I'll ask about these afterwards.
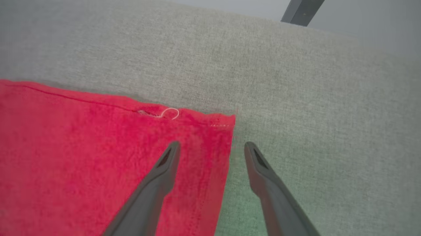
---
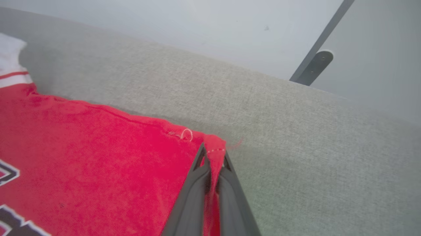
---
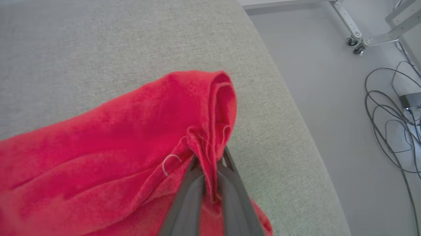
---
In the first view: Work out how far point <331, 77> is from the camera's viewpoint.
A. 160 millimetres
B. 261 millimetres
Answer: A. 160 millimetres
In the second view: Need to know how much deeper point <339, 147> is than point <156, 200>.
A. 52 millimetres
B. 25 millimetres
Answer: A. 52 millimetres
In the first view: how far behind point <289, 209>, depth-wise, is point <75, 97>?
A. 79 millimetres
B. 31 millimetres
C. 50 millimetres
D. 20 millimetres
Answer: A. 79 millimetres
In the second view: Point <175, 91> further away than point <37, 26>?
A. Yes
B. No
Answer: B. No
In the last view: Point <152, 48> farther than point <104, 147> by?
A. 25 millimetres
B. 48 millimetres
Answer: B. 48 millimetres
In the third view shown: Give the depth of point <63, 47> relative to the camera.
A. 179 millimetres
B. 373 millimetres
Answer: A. 179 millimetres
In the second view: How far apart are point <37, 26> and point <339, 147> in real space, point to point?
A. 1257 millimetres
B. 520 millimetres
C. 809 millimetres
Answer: B. 520 millimetres
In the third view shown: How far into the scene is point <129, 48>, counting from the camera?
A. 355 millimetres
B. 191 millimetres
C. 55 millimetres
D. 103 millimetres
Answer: B. 191 millimetres
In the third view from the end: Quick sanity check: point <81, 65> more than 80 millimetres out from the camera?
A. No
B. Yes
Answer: B. Yes
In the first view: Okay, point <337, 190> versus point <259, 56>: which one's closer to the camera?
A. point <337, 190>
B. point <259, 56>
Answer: A. point <337, 190>
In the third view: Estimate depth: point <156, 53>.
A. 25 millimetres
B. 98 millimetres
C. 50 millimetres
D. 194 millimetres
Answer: D. 194 millimetres
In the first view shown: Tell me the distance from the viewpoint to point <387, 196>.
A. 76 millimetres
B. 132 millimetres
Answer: B. 132 millimetres
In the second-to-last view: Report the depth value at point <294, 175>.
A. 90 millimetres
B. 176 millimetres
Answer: B. 176 millimetres
